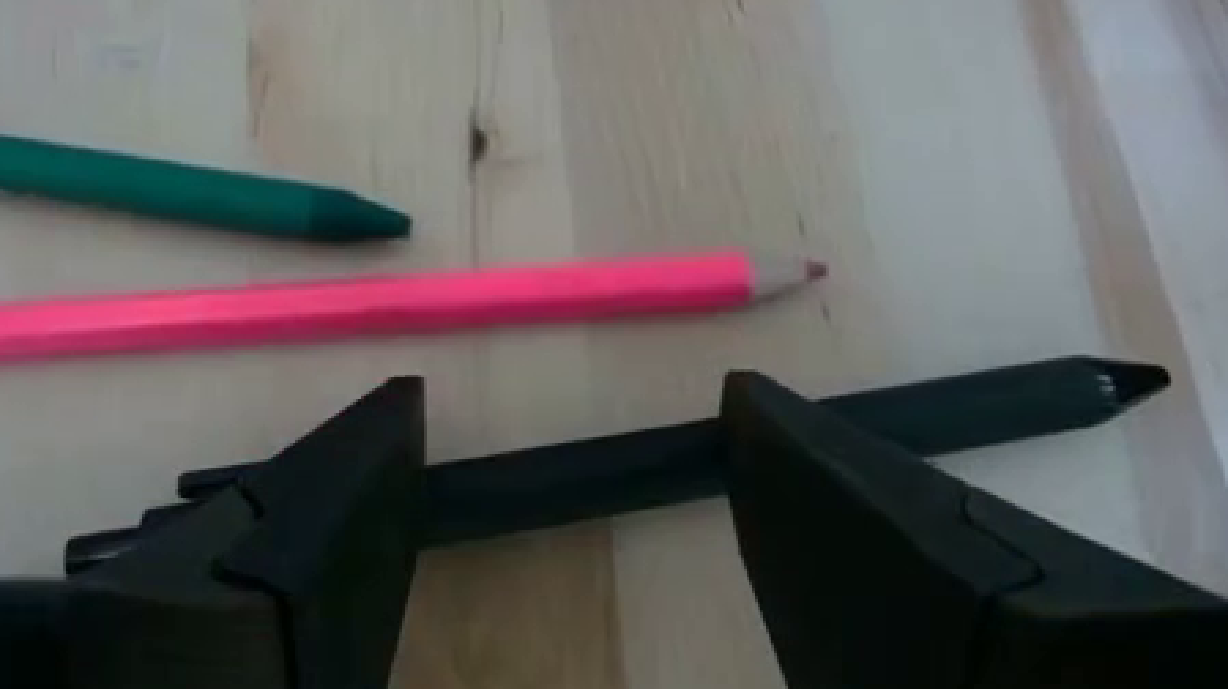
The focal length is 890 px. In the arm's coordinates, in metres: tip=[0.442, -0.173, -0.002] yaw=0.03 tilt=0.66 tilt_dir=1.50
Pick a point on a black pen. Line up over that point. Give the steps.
Black pen: at (903, 416)
Where the gripper would land: (580, 421)
Gap right in the image ≈ 0.040 m
Gap up in the image ≈ 0.000 m
Image right, in the arm's axes = (cos(yaw), sin(yaw)) = (cos(0.03), sin(0.03)) = (1.000, 0.030)
Image up, in the arm's axes = (-sin(yaw), cos(yaw)) = (-0.030, 1.000)
Move = gap right × image right + gap up × image up = 0.040 × (1.000, 0.030) + 0.000 × (-0.030, 1.000) = (0.040, 0.001) m
Target = tip + move = (0.442, -0.173) + (0.040, 0.001) = (0.482, -0.172) m
Length of the move = √(0.040² + 0.001²) = 0.040 m
Lined up to begin with (within 0.02 m)? 0.040 ≥ 0.02, so no
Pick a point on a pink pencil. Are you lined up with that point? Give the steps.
Pink pencil: at (190, 313)
Where the gripper would land: (580, 421)
Gap right in the image ≈ -0.048 m
Gap up in the image ≈ 0.012 m
Image right, in the arm's axes = (cos(yaw), sin(yaw)) = (cos(0.03), sin(0.03)) = (1.000, 0.030)
Image up, in the arm's axes = (-sin(yaw), cos(yaw)) = (-0.030, 1.000)
Move = gap right × image right + gap up × image up = -0.048 × (1.000, 0.030) + 0.012 × (-0.030, 1.000) = (-0.048, 0.011) m
Target = tip + move = (0.442, -0.173) + (-0.048, 0.011) = (0.394, -0.162) m
Length of the move = √((-0.048)² + 0.011²) = 0.049 m
Lined up (within 0.02 m)? 0.049 ≥ 0.02, so no
